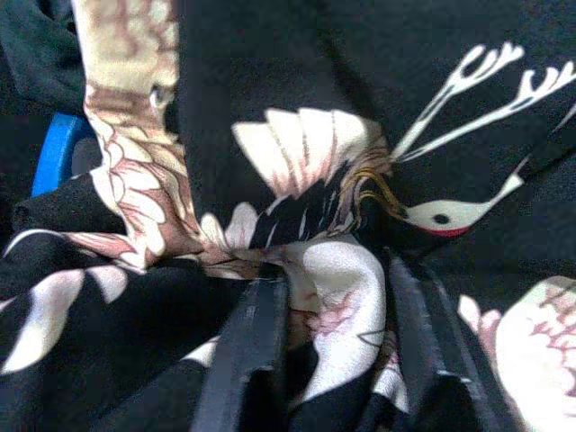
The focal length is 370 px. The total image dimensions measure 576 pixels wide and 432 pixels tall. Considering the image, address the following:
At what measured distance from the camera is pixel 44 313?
71 millimetres

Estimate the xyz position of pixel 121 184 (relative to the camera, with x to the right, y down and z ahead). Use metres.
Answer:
(-0.046, -0.008, 0.098)

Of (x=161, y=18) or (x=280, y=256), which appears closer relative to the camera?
(x=161, y=18)

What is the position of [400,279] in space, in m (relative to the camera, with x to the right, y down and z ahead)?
(0.025, 0.015, 0.086)

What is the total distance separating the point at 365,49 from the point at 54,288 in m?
0.077

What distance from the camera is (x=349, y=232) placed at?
0.313 feet

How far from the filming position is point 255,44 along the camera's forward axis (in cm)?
6.7

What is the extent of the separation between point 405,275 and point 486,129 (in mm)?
36

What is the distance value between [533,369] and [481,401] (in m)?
0.040

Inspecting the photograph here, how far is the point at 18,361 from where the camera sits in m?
0.068

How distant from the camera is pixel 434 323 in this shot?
7.2cm

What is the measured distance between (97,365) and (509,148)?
0.342ft

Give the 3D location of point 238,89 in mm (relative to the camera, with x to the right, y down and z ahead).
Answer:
(-10, -24, 69)

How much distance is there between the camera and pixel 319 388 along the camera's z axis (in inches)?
3.03

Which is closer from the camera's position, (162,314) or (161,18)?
(161,18)

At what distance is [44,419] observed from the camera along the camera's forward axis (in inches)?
2.57

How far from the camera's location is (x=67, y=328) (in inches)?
3.07

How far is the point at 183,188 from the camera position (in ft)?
0.298

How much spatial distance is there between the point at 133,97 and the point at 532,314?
10.7 cm

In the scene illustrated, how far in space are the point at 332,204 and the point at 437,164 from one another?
2.5 centimetres
